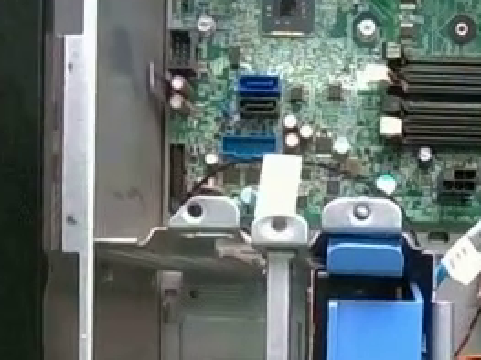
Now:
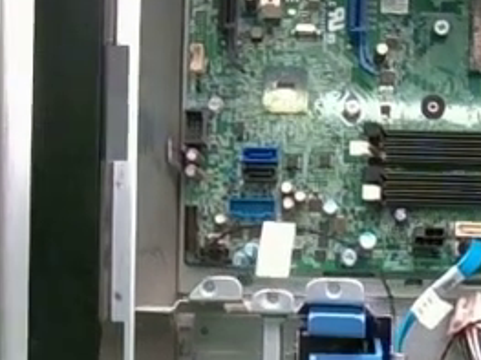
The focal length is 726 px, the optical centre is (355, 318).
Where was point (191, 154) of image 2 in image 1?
[176, 82]
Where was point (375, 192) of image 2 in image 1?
[396, 126]
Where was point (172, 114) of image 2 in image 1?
[154, 32]
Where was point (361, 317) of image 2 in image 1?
[397, 249]
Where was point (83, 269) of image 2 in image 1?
[22, 179]
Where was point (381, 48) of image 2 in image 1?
out of view
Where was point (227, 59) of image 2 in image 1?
out of view
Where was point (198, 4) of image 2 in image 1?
out of view
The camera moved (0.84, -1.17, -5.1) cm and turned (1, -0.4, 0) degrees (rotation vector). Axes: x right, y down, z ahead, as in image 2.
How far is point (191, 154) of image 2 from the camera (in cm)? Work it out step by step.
Same point in image 1: (176, 82)
Lens distortion: small
Corrected for the turn = (176, 82) rotated by (-1, 0.4, 0) degrees = (182, 96)
Disparity in y = 96 - 154 = -58 px
Pixels from centre = 96 - 318 = -222 px
Depth = (focal length * move down - pixels from centre * move ahead) / disparity = (726 * (-1.17) - (-222) * (-5.1)) / (-58) = (-849.42 - 1132.2) / (-58) = -1981.62 / (-58) = 34.2 cm
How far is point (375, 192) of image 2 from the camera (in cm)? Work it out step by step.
Same point in image 1: (396, 126)
Lens distortion: small
Corrected for the turn = (396, 126) rotated by (-1, 0.4, 0) degrees = (401, 139)
Disparity in y = 139 - 192 = -53 px
Pixels from centre = 139 - 318 = -179 px
Depth = (focal length * move down - pixels from centre * move ahead) / disparity = (726 * (-1.17) - (-179) * (-5.1)) / (-53) = (-849.42 - 912.9) / (-53) = -1762.32 / (-53) = 33.3 cm
